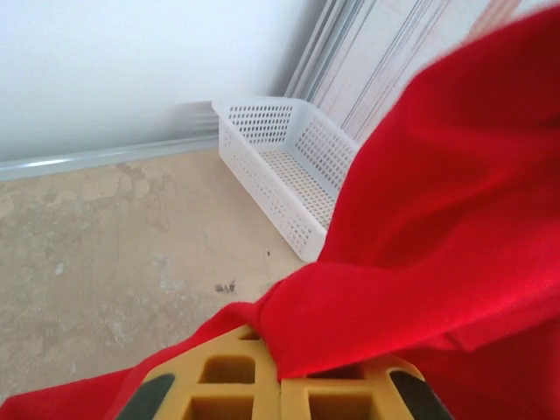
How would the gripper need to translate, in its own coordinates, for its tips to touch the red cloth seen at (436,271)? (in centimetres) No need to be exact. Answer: right 3 cm, then up 3 cm, then back 2 cm
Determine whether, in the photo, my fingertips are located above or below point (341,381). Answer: above
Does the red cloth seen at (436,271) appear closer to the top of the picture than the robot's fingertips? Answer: yes
